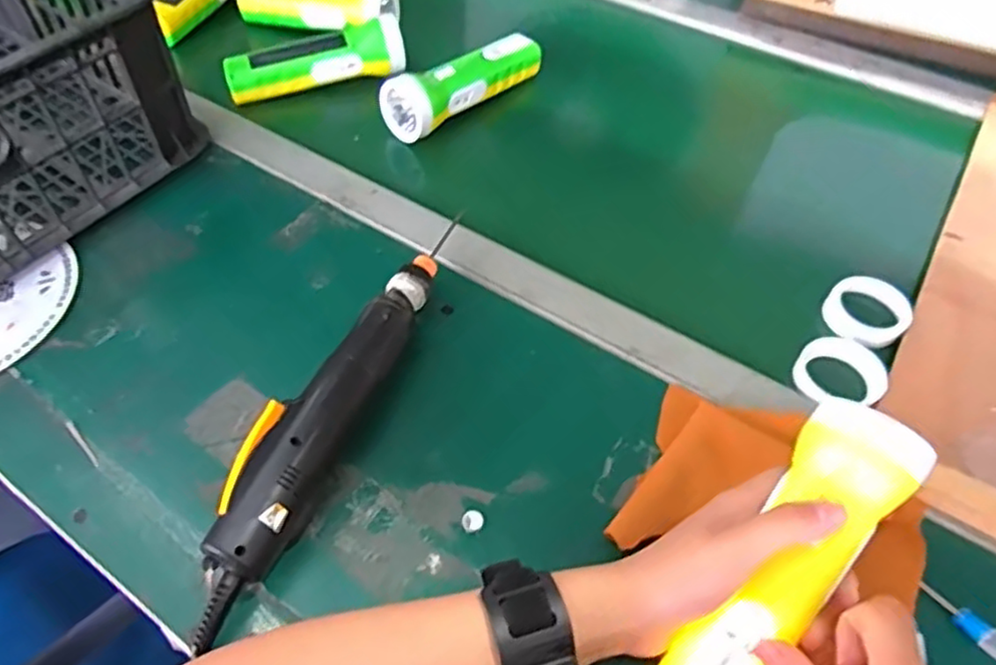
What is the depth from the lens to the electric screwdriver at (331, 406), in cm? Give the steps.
Edges: (422, 252), (197, 656)
True size across the line of sight ≈ 29.3 cm
Apparent size = sqrt((422 - 197)^2 + (656 - 252)^2) = 462 px
Focal length ≈ 670 px
Distance = focal length * true size / apparent size = 670 * 29.3 / 462 = 42.5 cm
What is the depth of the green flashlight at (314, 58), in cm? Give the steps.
Edges: (228, 89), (403, 40)
True size across the line of sight ≈ 17.5 cm
Apparent size = sqrt((403 - 228)^2 + (89 - 40)^2) = 182 px
Distance = focal length * true size / apparent size = 670 * 17.5 / 182 = 64.4 cm
